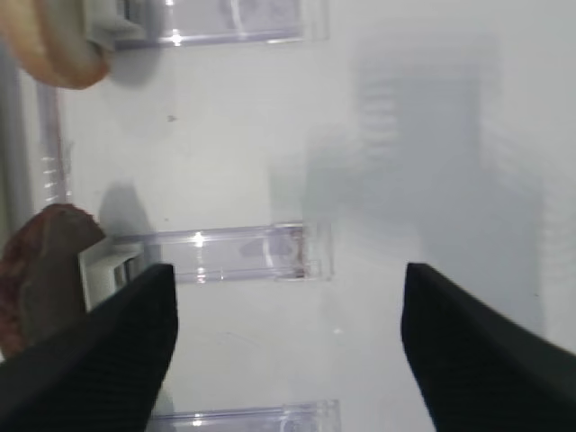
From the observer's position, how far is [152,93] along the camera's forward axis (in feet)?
0.884

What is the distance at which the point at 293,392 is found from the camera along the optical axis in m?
0.298

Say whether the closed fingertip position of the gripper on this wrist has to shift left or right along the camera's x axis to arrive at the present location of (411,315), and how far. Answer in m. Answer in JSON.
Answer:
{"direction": "right", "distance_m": 0.032}

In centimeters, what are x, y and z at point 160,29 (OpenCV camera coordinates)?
(-7.7, -10.3, 26.3)

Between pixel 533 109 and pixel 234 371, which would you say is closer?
pixel 533 109

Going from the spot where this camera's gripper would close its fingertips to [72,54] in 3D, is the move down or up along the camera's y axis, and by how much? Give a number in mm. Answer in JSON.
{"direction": "up", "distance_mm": 93}

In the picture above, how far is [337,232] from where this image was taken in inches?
11.00

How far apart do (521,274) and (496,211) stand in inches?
1.75

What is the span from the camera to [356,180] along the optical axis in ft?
0.898

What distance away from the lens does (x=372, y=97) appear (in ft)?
0.871

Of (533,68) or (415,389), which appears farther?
(415,389)

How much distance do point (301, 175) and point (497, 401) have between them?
0.209m

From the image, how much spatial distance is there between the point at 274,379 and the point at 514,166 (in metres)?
0.206

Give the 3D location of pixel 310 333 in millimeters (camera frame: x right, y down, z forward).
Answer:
(13, 87, 291)

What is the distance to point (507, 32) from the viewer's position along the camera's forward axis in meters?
0.257

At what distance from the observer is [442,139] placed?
0.268 m

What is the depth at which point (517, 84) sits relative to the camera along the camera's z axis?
0.262 m

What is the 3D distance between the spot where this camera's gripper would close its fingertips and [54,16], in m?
0.155

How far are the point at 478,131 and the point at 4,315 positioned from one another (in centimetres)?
26.5

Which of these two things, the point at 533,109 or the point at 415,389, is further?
the point at 415,389

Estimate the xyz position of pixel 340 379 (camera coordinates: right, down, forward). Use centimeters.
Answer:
(3.4, 11.9, 29.6)

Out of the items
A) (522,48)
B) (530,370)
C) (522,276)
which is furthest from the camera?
(522,276)

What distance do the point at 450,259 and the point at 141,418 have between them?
227 mm

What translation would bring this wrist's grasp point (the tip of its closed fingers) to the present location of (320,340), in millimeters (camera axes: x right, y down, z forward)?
(21, 67, 169)

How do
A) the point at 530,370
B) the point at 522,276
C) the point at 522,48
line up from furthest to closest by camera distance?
the point at 522,276 → the point at 522,48 → the point at 530,370

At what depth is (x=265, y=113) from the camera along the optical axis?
0.883ft

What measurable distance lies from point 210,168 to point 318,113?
7.5 centimetres
